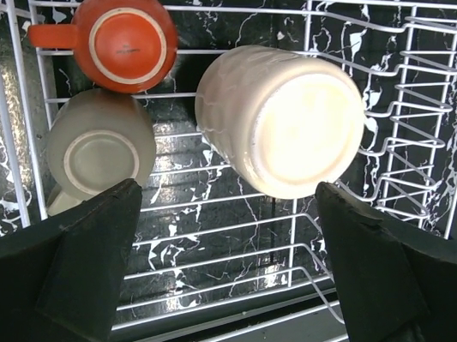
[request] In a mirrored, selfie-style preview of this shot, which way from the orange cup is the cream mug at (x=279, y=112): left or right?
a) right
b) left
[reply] b
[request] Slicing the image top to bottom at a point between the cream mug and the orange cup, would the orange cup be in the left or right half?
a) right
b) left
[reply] b
